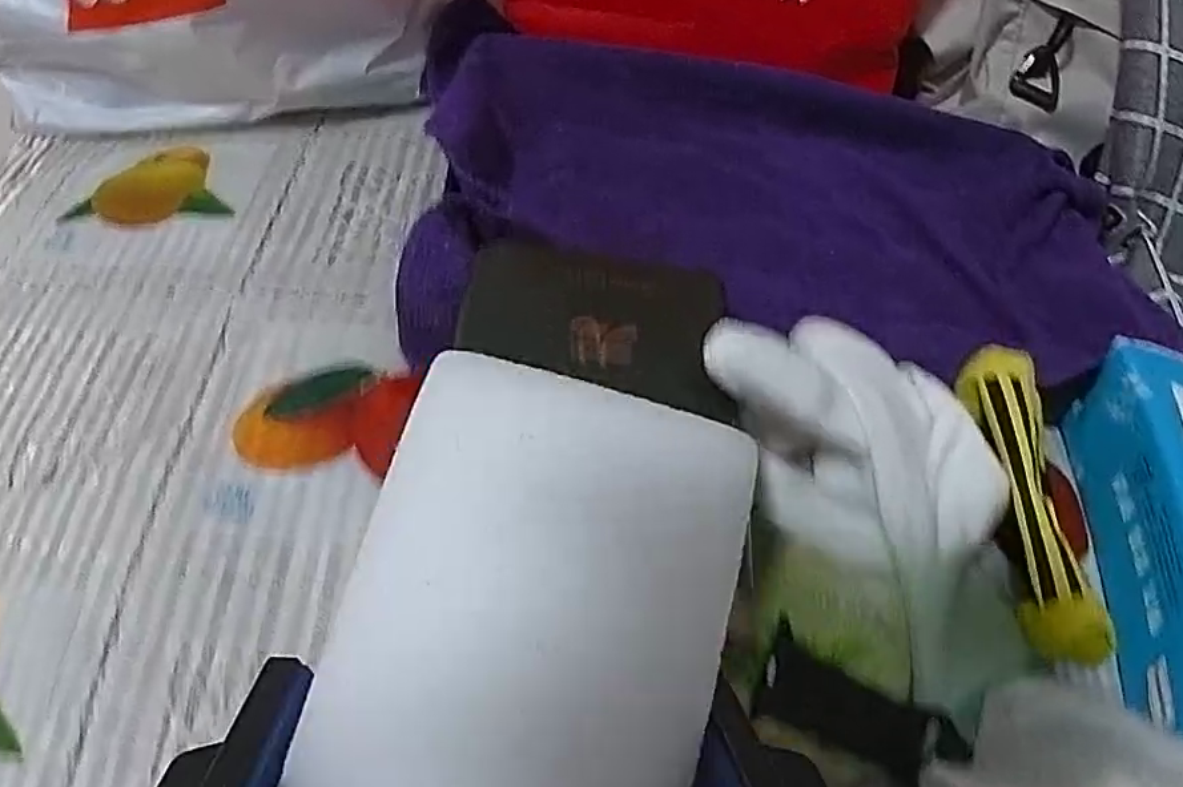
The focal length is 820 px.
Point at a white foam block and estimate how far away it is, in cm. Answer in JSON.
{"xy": [493, 754], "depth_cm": 9.5}
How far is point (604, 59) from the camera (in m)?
0.38
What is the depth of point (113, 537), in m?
0.24
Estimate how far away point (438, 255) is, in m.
0.26
